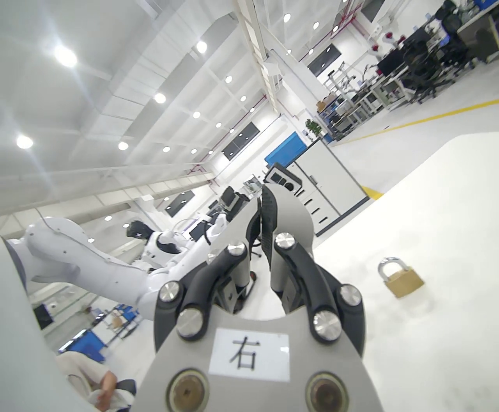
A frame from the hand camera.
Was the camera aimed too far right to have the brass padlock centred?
No
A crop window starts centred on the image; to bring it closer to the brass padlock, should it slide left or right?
Right
